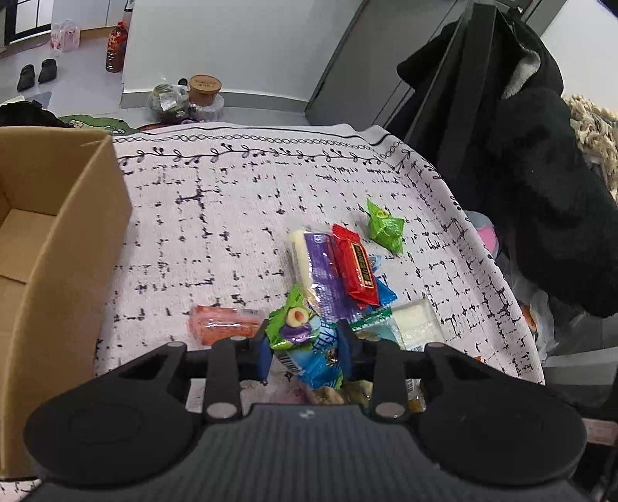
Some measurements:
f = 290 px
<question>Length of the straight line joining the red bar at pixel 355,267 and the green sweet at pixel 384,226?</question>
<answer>8.5 cm</answer>
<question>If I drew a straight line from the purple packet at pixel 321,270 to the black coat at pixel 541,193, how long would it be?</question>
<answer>30.1 cm</answer>
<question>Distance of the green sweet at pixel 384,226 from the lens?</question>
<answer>27.8 cm</answer>
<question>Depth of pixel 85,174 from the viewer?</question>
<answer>11.6 cm</answer>
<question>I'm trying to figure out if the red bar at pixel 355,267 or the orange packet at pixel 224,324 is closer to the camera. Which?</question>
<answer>The orange packet</answer>
